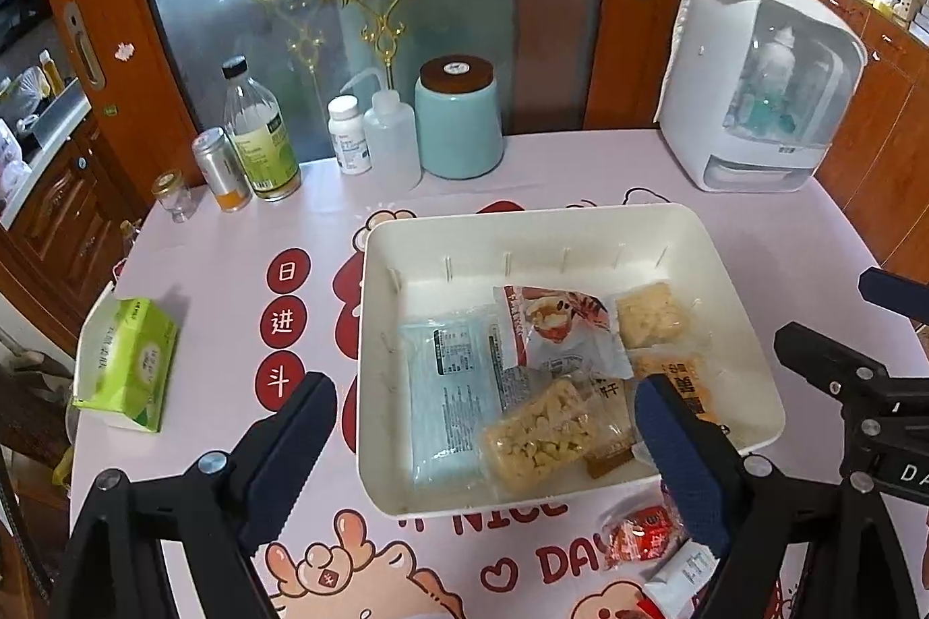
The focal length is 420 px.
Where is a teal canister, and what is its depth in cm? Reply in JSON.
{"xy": [458, 115], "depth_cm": 44.7}
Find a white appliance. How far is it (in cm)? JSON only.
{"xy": [762, 75], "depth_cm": 38.6}
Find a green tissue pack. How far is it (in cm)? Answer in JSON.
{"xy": [133, 386], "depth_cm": 28.2}
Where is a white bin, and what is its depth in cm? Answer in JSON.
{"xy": [425, 268], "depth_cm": 40.5}
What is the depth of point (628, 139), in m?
0.586
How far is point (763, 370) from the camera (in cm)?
26.8
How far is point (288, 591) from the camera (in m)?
0.233
